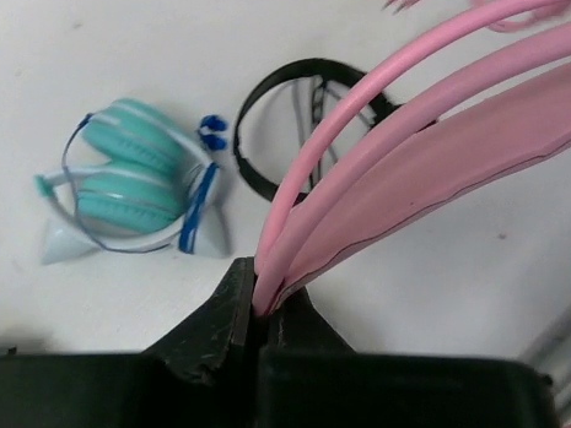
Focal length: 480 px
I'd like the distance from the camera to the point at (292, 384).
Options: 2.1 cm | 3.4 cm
3.4 cm
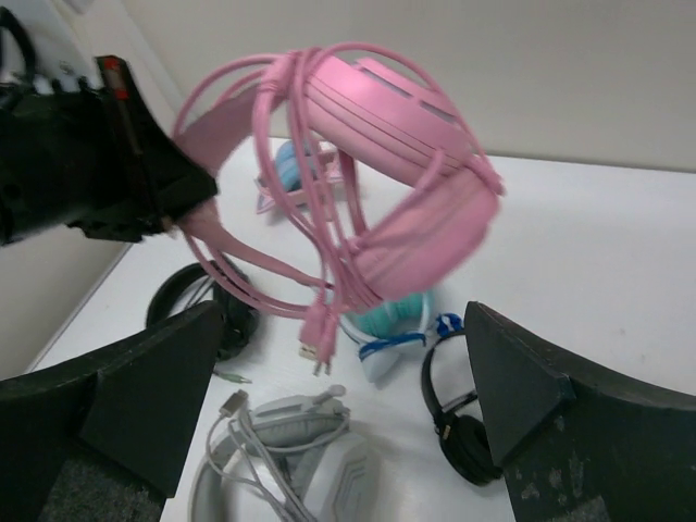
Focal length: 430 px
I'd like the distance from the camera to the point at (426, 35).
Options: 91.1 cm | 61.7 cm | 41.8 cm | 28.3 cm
61.7 cm
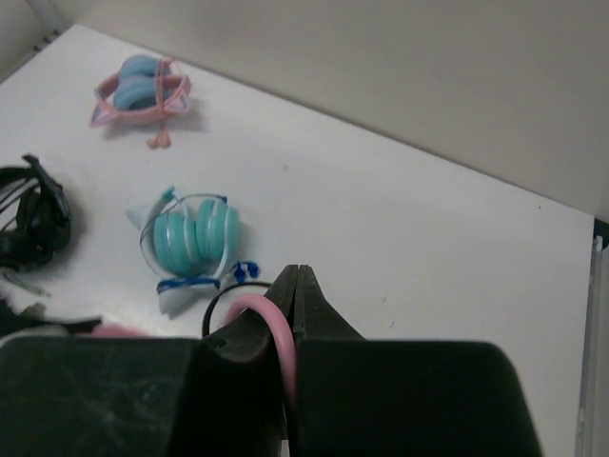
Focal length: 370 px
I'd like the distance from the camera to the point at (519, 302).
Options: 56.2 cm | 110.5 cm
56.2 cm
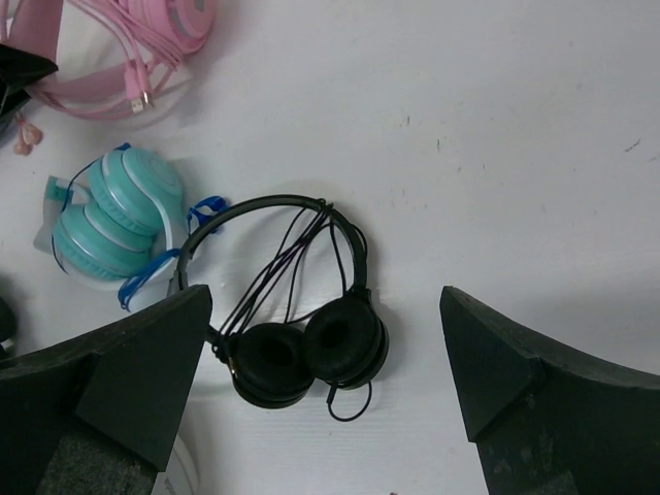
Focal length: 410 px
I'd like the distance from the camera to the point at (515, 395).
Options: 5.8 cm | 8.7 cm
8.7 cm
